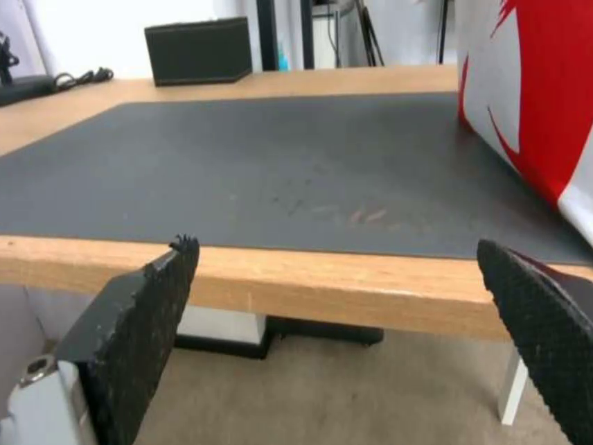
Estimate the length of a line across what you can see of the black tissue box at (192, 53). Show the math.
True size: about 22.4 cm
Endpoints: (150, 58), (249, 48)
Apparent size = sqrt((249 - 150)^2 + (58 - 48)^2) = 100 px
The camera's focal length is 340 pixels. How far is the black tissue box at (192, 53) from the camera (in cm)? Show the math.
Distance from the camera = focal length * true size / apparent size = 340 * 22.4 / 100 = 76.2 cm
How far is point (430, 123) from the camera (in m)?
0.43
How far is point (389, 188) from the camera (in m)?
0.30
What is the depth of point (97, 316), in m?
0.08
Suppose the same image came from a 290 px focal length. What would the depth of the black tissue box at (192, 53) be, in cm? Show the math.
Distance from the camera = focal length * true size / apparent size = 290 * 22.4 / 100 = 65.0 cm
